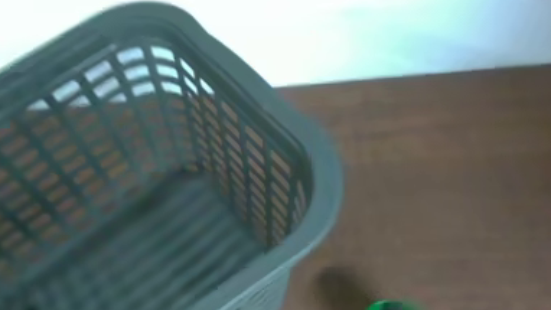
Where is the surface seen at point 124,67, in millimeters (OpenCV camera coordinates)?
(-155, -90, 464)

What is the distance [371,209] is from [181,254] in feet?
0.803

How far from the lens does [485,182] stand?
0.622 metres

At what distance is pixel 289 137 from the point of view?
344mm

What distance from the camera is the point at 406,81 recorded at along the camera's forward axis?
28.31 inches

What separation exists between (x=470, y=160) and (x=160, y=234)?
1.345 feet

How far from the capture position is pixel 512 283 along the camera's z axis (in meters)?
0.553

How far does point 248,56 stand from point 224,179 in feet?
0.676

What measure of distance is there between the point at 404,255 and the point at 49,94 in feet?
1.424

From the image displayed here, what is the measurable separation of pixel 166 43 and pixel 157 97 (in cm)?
8.5

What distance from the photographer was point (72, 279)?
55.4 centimetres

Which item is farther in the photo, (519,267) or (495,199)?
(495,199)

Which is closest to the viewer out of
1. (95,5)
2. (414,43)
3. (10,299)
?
(10,299)

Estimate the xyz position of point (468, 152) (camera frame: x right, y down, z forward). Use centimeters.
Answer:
(24.8, -0.4, 64.7)

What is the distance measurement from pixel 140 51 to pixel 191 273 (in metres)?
0.264

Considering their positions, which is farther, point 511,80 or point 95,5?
point 511,80

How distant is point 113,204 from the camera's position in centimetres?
60.1

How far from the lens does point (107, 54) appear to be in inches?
17.51

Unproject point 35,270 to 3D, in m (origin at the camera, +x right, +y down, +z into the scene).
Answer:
(-0.306, 0.147, 0.560)

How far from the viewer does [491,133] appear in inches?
26.07

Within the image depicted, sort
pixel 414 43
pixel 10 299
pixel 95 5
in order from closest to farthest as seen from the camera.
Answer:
pixel 10 299 < pixel 95 5 < pixel 414 43

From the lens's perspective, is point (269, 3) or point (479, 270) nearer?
point (479, 270)

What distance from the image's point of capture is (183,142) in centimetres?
59.0
